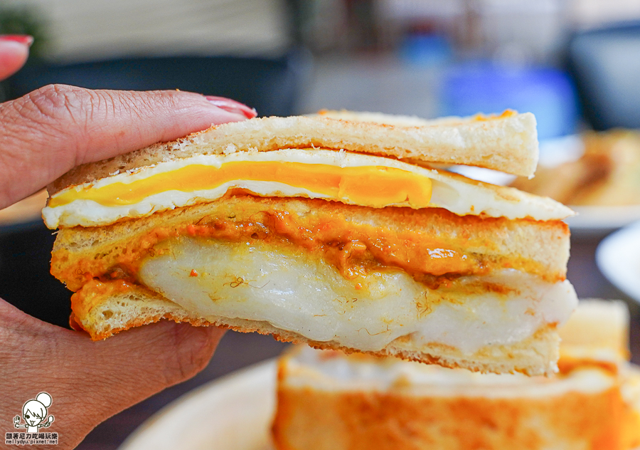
What's the end-to-end length of the toasted sandwich located at column 324, row 240? Report lengths in cm. Reply in plain English. Estimated 11 centimeters.
Along its longest axis, how long is the fried egg located at column 288, row 181? Report lengths in cm. Reply in plain English. About 11 centimeters, I think.
Check the length of the white bread slice located at column 307, row 213. Report lengths in cm. Reply in plain English. Maybe 11 centimeters.
